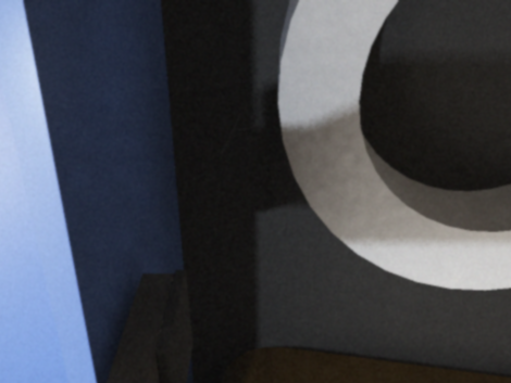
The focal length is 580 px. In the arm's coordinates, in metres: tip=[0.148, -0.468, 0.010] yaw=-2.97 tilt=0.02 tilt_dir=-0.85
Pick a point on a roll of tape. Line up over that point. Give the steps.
Roll of tape: pixel (419, 215)
Where the gripper would land: (359, 239)
Gap right in the picture ≈ 0.016 m
Gap up in the picture ≈ 0.007 m
Picture right, in the arm's axes = (cos(yaw), sin(yaw)) = (cos(-2.97), sin(-2.97)) = (-0.985, -0.171)
Picture up, in the arm's axes = (-sin(yaw), cos(yaw)) = (0.171, -0.985)
Move = gap right · picture right + gap up · picture up = 0.016 · (-0.985, -0.171) + 0.007 · (0.171, -0.985) = (-0.015, -0.010) m
New position = tip + move = (0.148, -0.468) + (-0.015, -0.010) = (0.133, -0.478) m
Length of the move = √((-0.015)² + (-0.010)²) = 0.018 m
Lined up before the move (within 0.02 m)? 0.018 < 0.02, so yes
